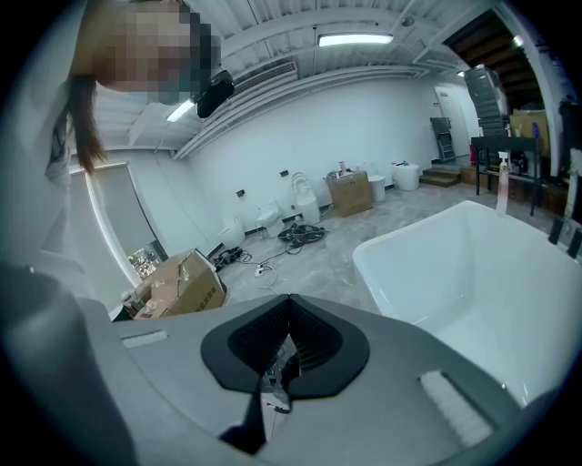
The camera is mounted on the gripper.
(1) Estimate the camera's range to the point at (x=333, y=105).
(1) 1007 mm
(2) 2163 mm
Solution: 2
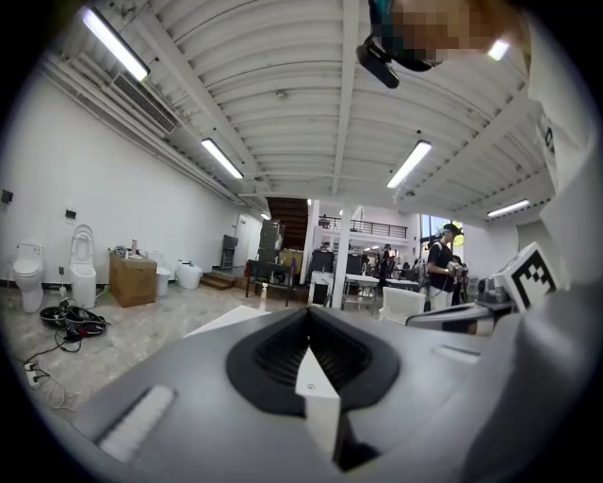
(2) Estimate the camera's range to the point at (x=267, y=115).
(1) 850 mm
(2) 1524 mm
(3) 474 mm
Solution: 2
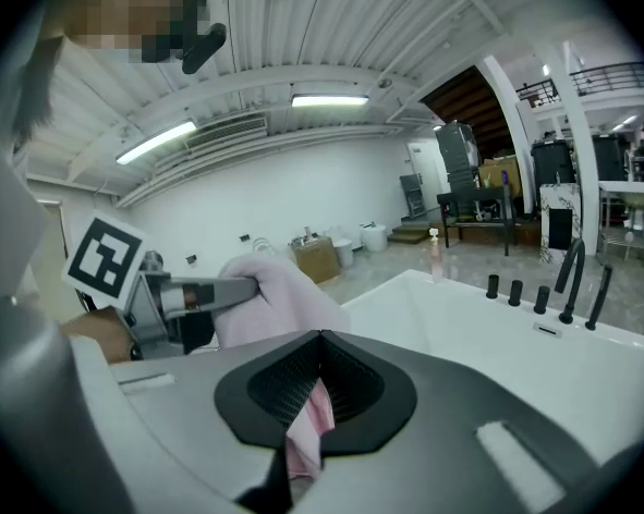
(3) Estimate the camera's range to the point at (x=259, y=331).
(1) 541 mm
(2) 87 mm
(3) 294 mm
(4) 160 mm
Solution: 4
